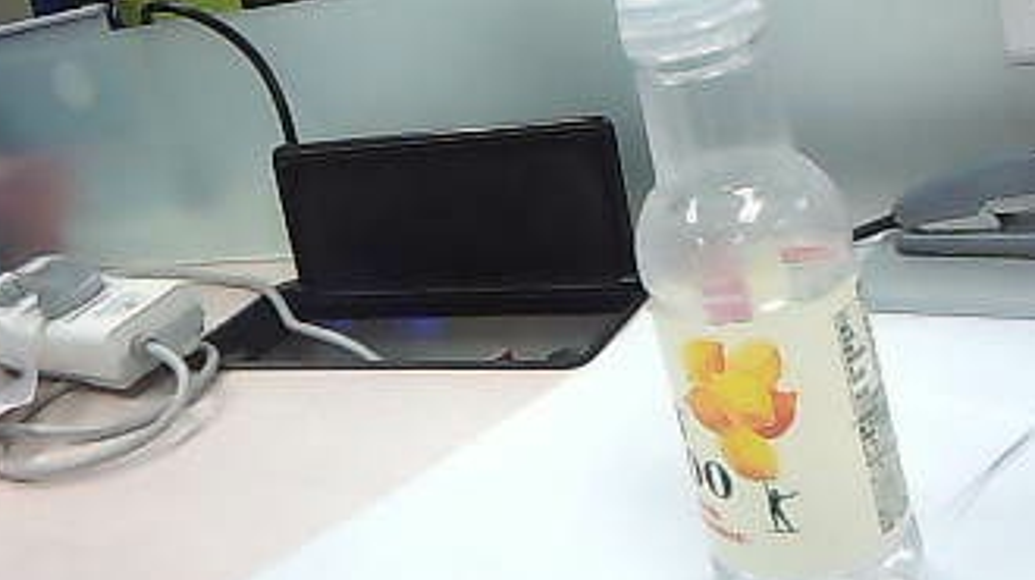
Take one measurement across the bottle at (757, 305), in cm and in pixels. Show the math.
Real size ≈ 5.7 cm
Edges: (660, 329), (855, 282)
Apparent size = √((855 − 660)² + (329 − 282)²) = 201 px
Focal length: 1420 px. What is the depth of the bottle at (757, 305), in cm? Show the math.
Distance from the camera = focal length × real size ÷ apparent size = 1420 × 5.7 ÷ 201 = 40.3 cm
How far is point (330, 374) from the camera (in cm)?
71.6
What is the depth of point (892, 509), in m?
0.424
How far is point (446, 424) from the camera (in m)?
0.630
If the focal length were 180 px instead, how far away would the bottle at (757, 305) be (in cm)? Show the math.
Distance from the camera = focal length × real size ÷ apparent size = 180 × 5.7 ÷ 201 = 5.1 cm
